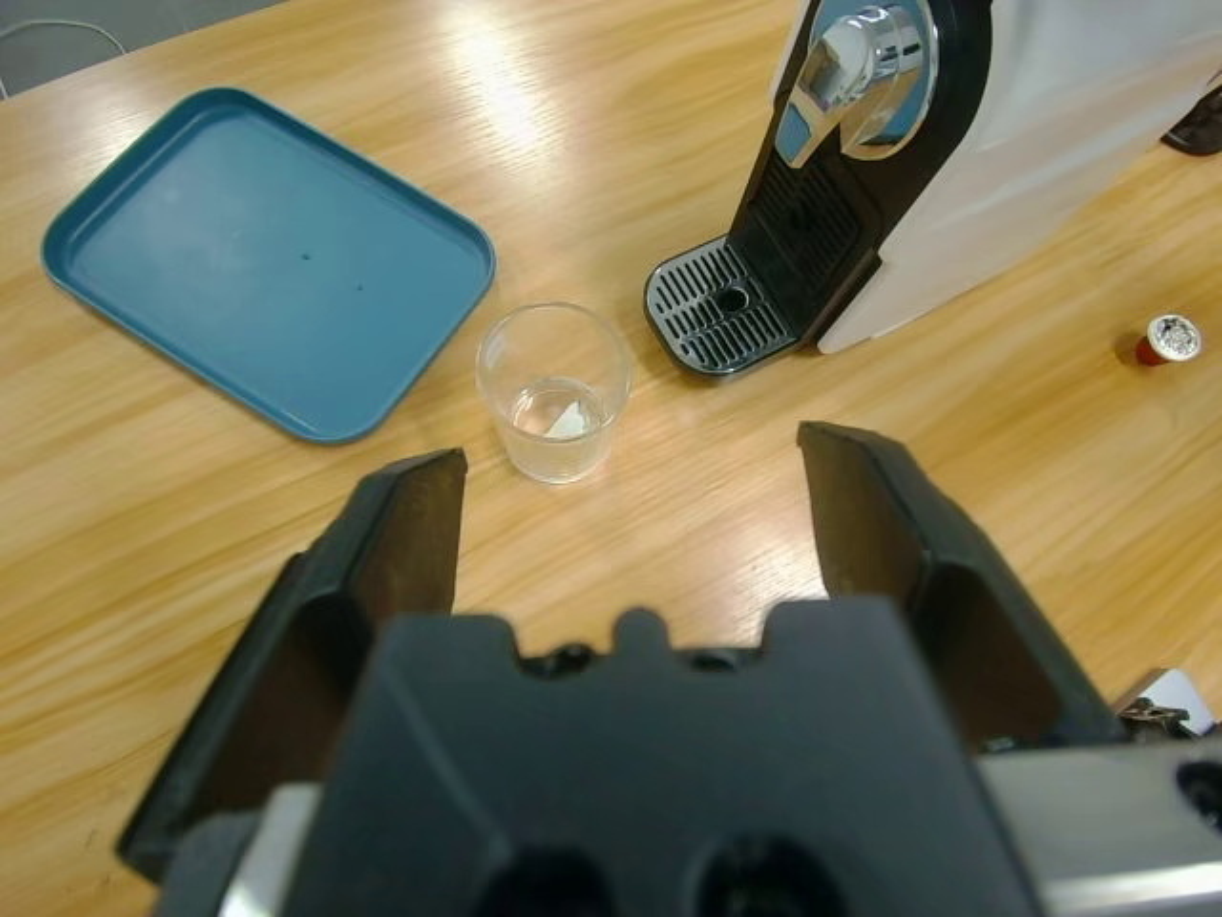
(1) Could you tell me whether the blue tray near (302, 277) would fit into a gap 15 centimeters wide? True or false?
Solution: False
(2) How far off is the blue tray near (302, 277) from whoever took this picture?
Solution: 13.6 inches
